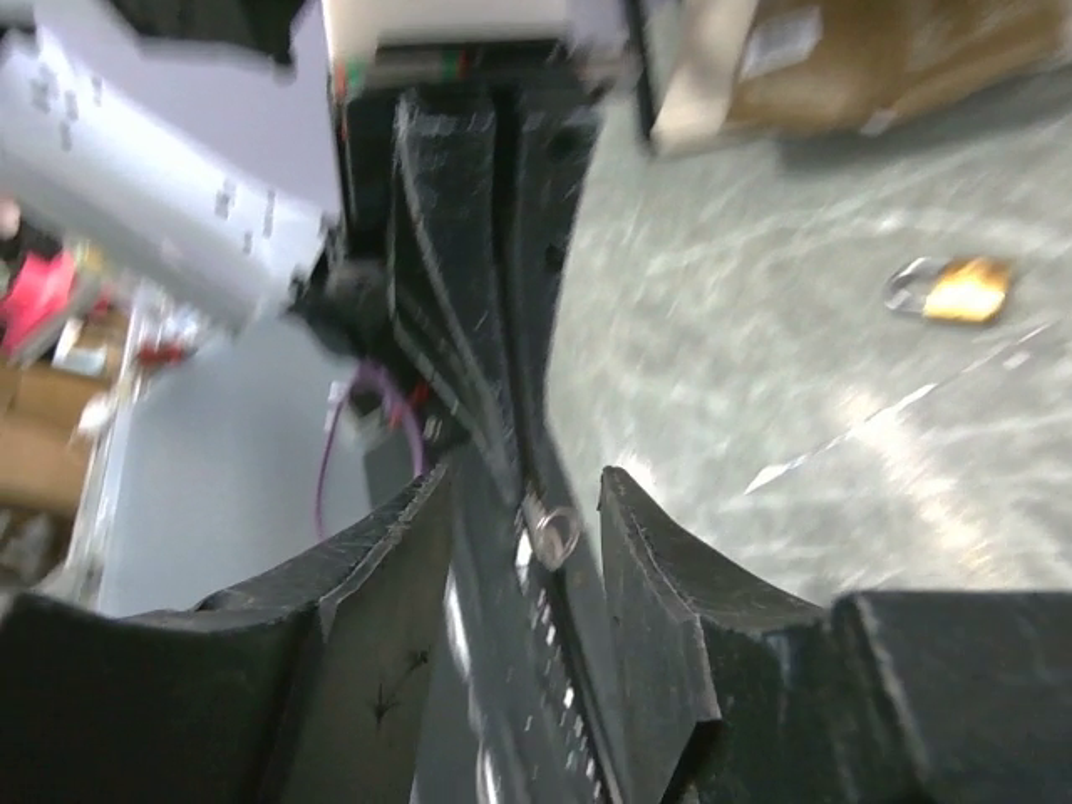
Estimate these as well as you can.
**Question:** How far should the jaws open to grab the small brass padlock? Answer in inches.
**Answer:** around 1.4 in

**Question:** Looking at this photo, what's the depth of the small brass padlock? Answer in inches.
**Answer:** around 14.1 in

